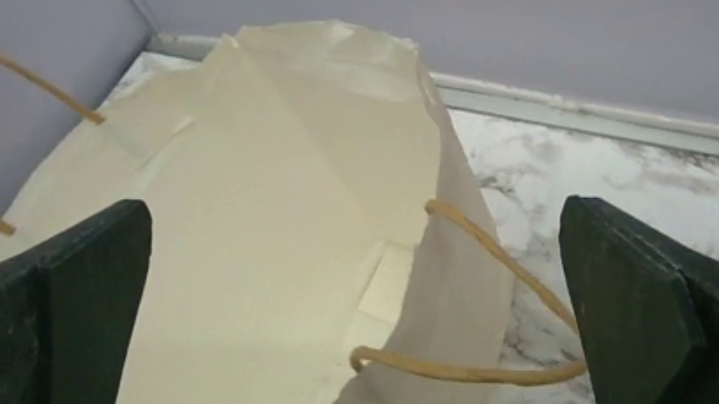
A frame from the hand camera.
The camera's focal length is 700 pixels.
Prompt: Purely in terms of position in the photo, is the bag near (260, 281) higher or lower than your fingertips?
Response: lower

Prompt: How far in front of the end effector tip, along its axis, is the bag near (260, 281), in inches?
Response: about 5.4 in

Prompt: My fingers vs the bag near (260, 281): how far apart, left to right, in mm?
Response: left: 76 mm

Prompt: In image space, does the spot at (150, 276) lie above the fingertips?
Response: no

